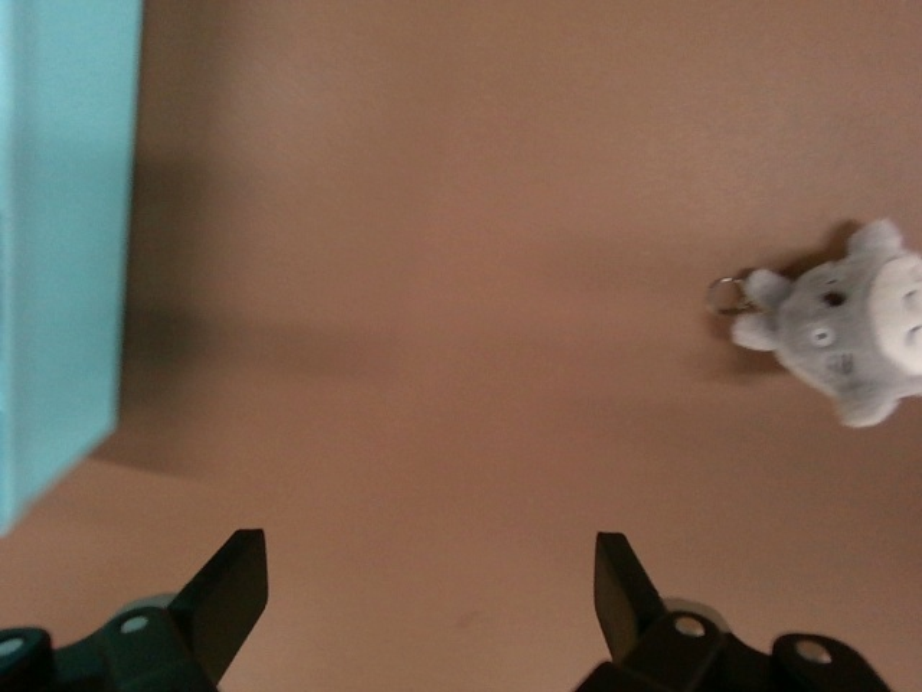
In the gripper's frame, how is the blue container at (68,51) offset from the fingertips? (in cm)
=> 16.8 centimetres left, then 18.9 centimetres up, then 10.1 centimetres forward
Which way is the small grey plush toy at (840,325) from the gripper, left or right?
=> Right
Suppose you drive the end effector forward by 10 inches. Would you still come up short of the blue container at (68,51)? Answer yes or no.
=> No
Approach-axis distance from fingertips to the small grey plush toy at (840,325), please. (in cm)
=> 12.3 centimetres
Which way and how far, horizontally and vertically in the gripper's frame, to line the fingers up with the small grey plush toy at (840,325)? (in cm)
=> 20.0 centimetres right, then 6.5 centimetres up
